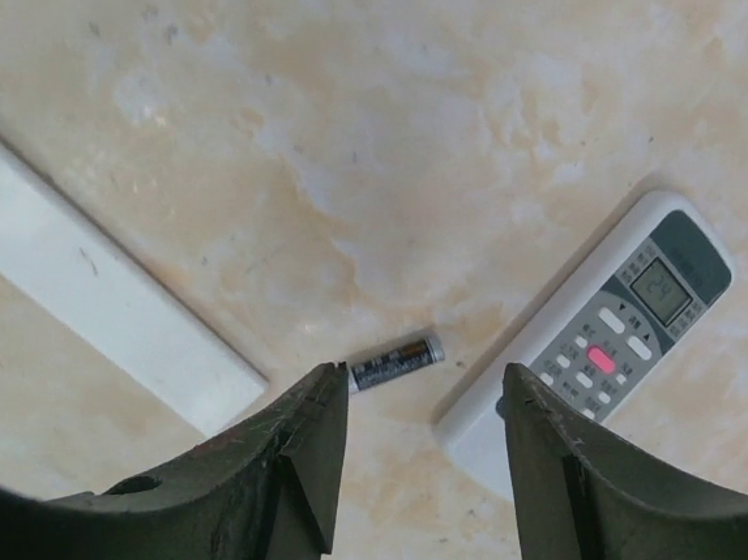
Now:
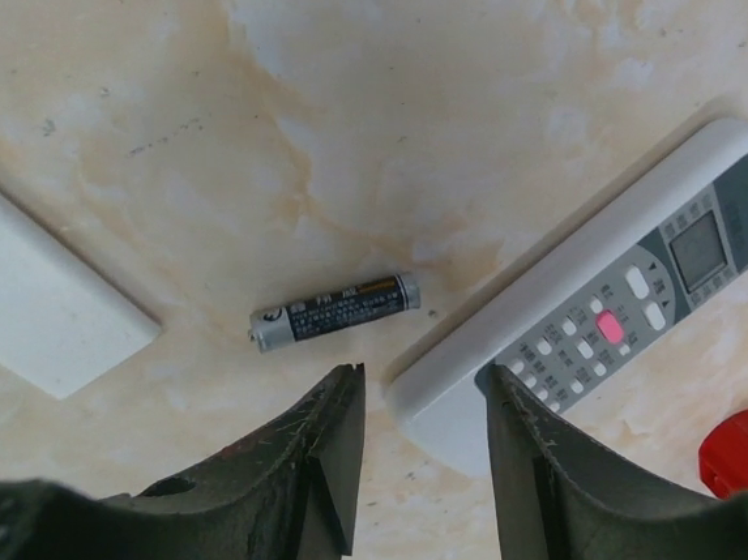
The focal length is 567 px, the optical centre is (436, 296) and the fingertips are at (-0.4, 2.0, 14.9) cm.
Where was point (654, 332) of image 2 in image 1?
[644, 362]
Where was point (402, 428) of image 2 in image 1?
[453, 461]
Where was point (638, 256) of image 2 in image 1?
[606, 299]
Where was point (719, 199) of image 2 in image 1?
[661, 248]
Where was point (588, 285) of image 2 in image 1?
[569, 325]
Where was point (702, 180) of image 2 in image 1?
[641, 236]
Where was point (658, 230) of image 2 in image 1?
[615, 277]
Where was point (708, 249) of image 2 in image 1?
[670, 289]
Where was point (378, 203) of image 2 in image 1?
[404, 285]
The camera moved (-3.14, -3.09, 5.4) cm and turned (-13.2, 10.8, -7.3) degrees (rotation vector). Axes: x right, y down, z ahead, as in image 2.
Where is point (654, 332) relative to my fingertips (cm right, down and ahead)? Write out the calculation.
In image 1: (644, 362)
Lens distortion: small
Corrected for the turn = (644, 362) rotated by (13.2, -10.8, 7.3) degrees = (527, 249)
Disparity in x = 527 - 654 = -127 px
Pixels from centre = 527 - 436 = 91 px
Depth = (focal length * move right - pixels from centre * move ahead) / disparity = (567 * (-3.14) - 91 * 5.4) / (-127) = (-1780.38 - 491.4) / (-127) = -2271.78 / (-127) = 17.9 cm
Right of the camera = (x - centre x) * depth / focal length = (654 - 436) * 17.9 / 567 = 6.9 cm
Down from the camera = (y - centre y) * depth / focal length = (332 - 296) * 17.9 / 567 = 1.1 cm
From the fingertips = (right, down, depth) - fingertips = (6.9, 1.1, 17.9) - (-0.4, 2.0, 14.9) = (7.3, -0.9, 3.0) cm
Between the fingers? no
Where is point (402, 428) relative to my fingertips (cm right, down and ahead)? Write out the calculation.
In image 1: (453, 461)
Lens distortion: small
Corrected for the turn = (453, 461) rotated by (13.2, -10.8, 7.3) degrees = (334, 321)
Disparity in y = 321 - 428 = -107 px
Pixels from centre = 321 - 296 = 25 px
Depth = (focal length * move down - pixels from centre * move ahead) / disparity = (567 * (-3.09) - 25 * 5.4) / (-107) = (-1752.03 - 135) / (-107) = -1887.03 / (-107) = 17.6 cm
Right of the camera = (x - centre x) * depth / focal length = (402 - 436) * 17.6 / 567 = -1.1 cm
Down from the camera = (y - centre y) * depth / focal length = (428 - 296) * 17.6 / 567 = 4.1 cm
From the fingertips = (right, down, depth) - fingertips = (-1.1, 4.1, 17.6) - (-0.4, 2.0, 14.9) = (-0.7, 2.1, 2.7) cm
Between the fingers? no
